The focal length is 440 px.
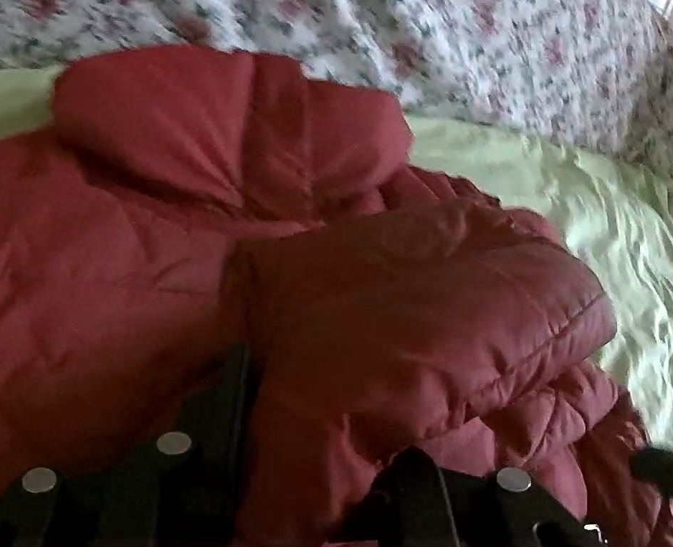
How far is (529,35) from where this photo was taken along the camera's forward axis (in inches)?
18.45

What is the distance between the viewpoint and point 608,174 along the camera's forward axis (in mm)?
593

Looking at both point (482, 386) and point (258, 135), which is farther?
point (258, 135)

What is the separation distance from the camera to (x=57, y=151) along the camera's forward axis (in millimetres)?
205

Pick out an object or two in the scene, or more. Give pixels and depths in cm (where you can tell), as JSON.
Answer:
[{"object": "pale green sheet", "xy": [655, 243], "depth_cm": 55.2}, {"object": "dark red quilted puffer jacket", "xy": [10, 264]}]

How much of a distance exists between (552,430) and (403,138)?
0.742 ft

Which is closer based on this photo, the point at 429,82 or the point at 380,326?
the point at 380,326

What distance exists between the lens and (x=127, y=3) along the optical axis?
10.96 inches

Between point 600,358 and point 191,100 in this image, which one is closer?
point 191,100

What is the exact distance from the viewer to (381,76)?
1.382ft

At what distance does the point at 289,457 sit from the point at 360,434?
14mm

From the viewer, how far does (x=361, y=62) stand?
39.9 cm

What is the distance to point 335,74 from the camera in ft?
1.319

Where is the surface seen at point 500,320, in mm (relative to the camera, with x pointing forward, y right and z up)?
(94, 37, -11)

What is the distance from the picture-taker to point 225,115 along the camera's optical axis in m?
0.252

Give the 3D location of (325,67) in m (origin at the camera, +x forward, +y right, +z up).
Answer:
(0.393, -0.007, 0.198)

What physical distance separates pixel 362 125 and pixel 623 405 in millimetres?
268

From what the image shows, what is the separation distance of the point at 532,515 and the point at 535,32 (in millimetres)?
583
